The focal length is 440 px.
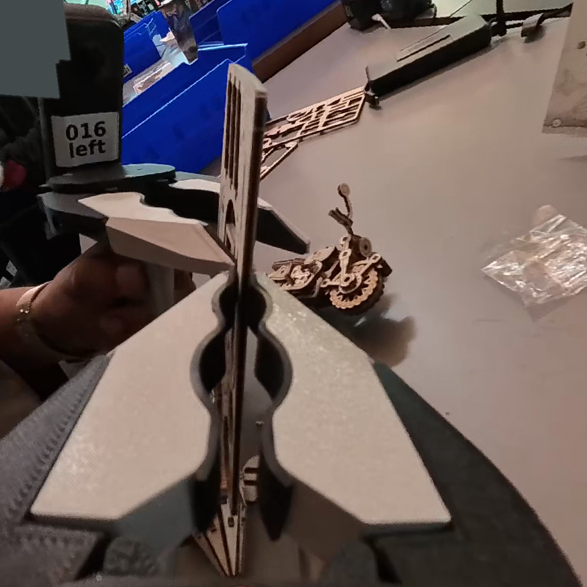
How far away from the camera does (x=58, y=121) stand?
23.2 cm

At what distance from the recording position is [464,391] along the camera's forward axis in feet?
0.795

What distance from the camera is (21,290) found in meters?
0.337

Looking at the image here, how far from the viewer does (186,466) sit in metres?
0.068

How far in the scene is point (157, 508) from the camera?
0.062 meters

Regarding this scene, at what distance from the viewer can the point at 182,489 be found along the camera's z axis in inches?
2.57

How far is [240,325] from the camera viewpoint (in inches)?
5.26

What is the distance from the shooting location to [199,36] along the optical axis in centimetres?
96.4

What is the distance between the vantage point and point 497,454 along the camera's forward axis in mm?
213
